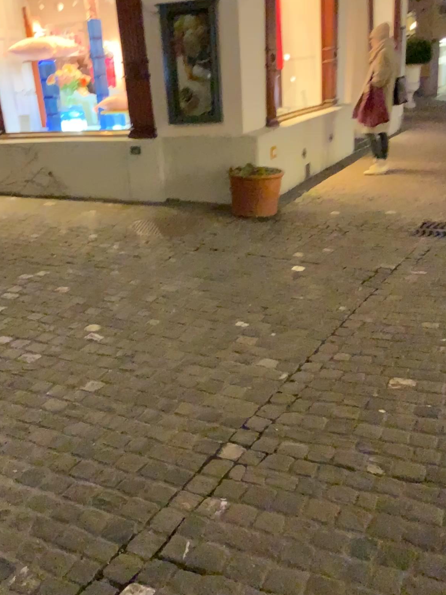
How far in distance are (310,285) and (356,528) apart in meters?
2.20

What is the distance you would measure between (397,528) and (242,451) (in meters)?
0.64

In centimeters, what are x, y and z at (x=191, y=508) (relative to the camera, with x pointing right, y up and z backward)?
(-10, -68, -196)

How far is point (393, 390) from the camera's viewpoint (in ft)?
8.51

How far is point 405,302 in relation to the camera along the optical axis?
355cm

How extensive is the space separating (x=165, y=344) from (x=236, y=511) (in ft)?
4.27

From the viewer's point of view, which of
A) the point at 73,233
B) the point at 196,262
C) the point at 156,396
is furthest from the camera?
the point at 73,233

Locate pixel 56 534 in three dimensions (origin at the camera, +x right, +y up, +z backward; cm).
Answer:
(-52, -73, -186)

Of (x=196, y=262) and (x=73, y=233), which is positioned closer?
(x=196, y=262)

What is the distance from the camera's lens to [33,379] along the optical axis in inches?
109

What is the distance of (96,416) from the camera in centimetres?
248

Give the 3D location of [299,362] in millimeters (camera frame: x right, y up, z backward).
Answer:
(366, -310, -2909)

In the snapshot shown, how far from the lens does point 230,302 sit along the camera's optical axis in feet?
12.0

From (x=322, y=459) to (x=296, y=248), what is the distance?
2615 millimetres

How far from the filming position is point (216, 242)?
474cm

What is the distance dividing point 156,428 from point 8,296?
182 centimetres

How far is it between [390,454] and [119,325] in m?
1.70

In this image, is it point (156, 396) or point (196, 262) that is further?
point (196, 262)

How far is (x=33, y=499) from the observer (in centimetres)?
200

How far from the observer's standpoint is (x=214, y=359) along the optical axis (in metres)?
2.96

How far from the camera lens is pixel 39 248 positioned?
467 centimetres

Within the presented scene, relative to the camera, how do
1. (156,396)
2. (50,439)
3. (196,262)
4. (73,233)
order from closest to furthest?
(50,439) < (156,396) < (196,262) < (73,233)
